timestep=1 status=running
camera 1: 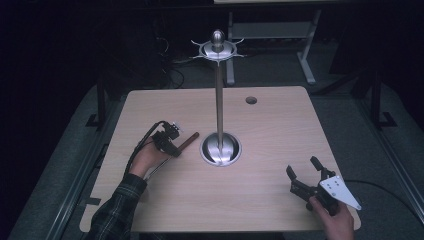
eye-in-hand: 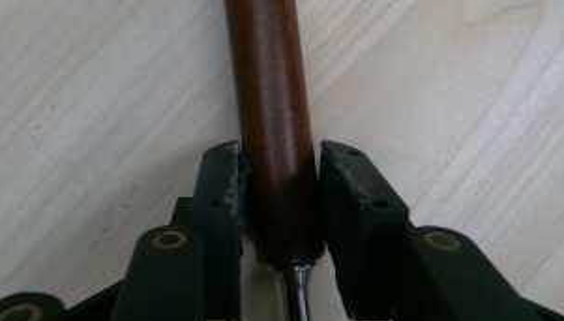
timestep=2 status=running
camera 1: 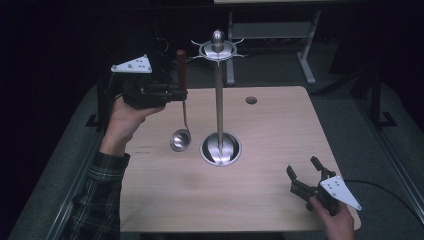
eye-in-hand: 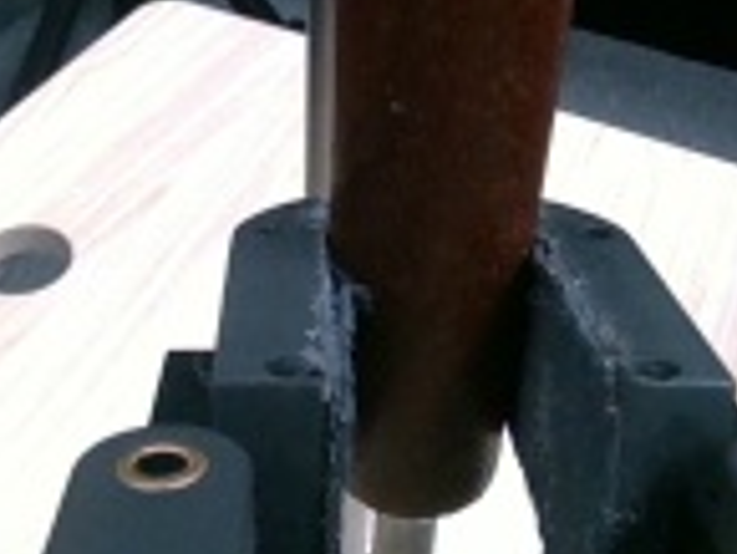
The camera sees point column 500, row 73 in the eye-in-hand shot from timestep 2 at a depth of 8.2 cm.
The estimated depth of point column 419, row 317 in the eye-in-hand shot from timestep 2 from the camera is 9.5 cm.
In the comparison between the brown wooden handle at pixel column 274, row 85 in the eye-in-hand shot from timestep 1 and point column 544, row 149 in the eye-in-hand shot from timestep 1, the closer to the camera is the brown wooden handle at pixel column 274, row 85 in the eye-in-hand shot from timestep 1.
